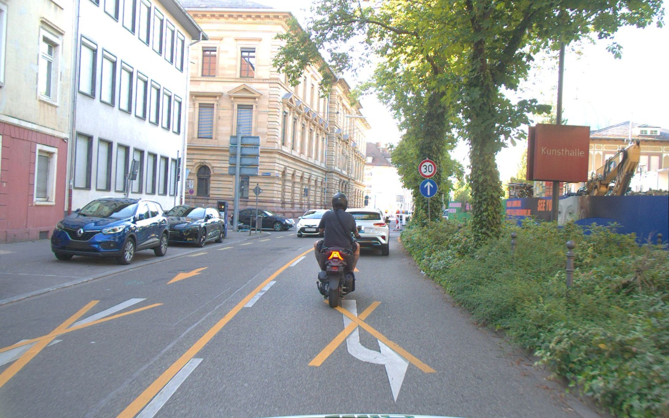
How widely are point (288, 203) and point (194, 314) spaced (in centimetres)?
4218

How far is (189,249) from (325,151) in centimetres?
4810

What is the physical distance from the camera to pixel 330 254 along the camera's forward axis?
8.48 meters

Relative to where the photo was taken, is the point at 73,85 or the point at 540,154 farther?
the point at 73,85

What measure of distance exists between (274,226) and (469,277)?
2855 centimetres

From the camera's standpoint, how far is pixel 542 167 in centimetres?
1478

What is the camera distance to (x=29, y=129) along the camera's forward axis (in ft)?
57.7

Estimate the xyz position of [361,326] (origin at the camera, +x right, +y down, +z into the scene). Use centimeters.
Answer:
(28, 150, 735)

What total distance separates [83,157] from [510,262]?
1834 centimetres

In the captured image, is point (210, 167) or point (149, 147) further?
point (210, 167)

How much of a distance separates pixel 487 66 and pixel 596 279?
16.6 feet

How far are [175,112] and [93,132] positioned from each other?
33.2ft

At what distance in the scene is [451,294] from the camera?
10169 millimetres

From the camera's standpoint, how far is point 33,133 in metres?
17.9

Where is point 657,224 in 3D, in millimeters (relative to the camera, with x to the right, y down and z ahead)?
(7938, 440, 14067)

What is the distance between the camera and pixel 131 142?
1027 inches

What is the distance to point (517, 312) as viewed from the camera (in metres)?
6.87

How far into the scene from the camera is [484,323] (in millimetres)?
7355

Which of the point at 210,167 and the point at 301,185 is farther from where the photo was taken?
the point at 301,185

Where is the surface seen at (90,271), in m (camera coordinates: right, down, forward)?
(-5.66, 1.42, 12.75)

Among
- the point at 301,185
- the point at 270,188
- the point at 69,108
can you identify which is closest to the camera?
the point at 69,108

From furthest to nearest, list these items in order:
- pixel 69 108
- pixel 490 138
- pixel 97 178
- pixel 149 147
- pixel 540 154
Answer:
pixel 149 147 > pixel 97 178 > pixel 69 108 > pixel 540 154 > pixel 490 138

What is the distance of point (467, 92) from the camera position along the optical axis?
35.1 ft
